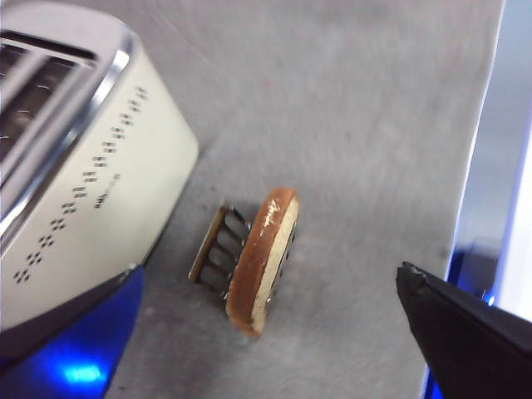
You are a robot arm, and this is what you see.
How much left-right adjustment before the fingers are lined up with the toaster at (98,145)? No need to be exact. Reply in plain English. Answer: Close to 13 cm to the left.
How far must you still advance to be level with the toaster at (98,145)? No need to be exact. Reply in plain English. Answer: 17 cm from the fingertips.
